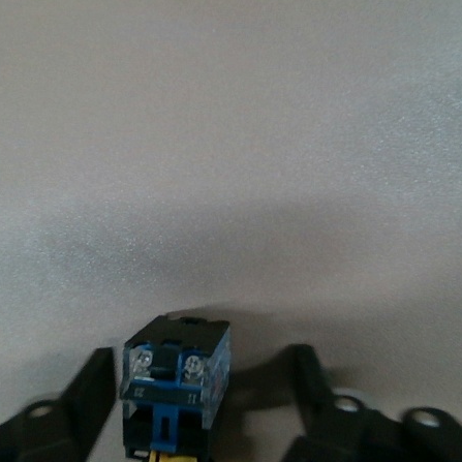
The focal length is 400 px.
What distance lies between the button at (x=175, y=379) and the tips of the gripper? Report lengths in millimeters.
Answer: 40 mm.
